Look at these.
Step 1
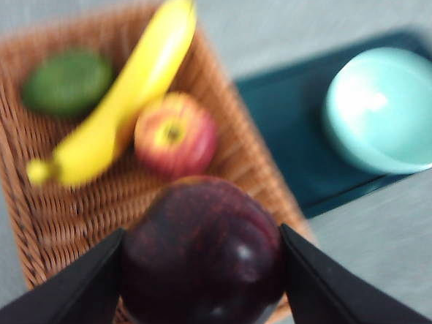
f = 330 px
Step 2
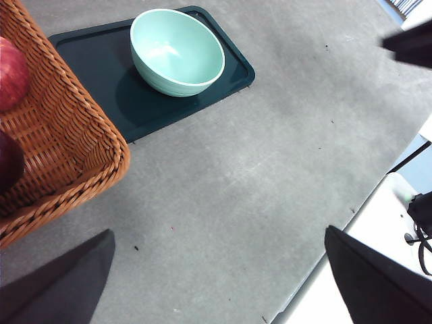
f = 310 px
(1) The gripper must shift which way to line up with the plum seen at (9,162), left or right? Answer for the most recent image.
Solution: left
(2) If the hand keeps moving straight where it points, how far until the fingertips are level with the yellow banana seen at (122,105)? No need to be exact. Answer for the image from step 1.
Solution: approximately 0.18 m
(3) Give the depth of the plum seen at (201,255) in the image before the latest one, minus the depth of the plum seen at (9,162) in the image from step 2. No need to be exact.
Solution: -0.15 m
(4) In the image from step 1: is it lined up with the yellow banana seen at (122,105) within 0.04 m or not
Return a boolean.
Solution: false
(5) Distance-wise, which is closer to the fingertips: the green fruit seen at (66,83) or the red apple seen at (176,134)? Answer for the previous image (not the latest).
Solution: the red apple
